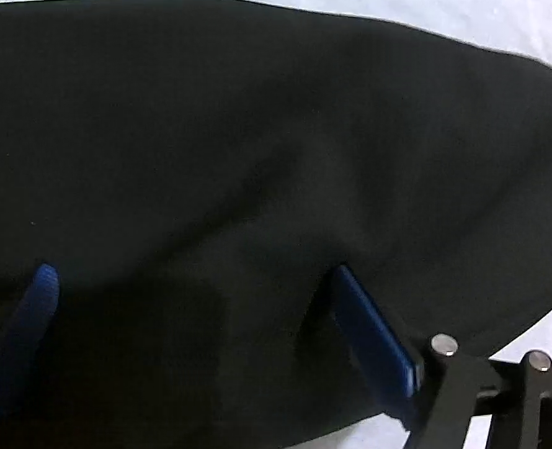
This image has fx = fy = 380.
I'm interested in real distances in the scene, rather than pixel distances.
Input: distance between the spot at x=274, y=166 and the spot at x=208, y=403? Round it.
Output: Straight line: 0.08 m.
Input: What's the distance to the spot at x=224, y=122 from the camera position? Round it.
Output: Approximately 0.13 m.
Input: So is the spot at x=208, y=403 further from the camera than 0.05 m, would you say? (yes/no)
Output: Yes
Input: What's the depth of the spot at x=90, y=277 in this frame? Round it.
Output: The spot at x=90, y=277 sits about 0.11 m away.
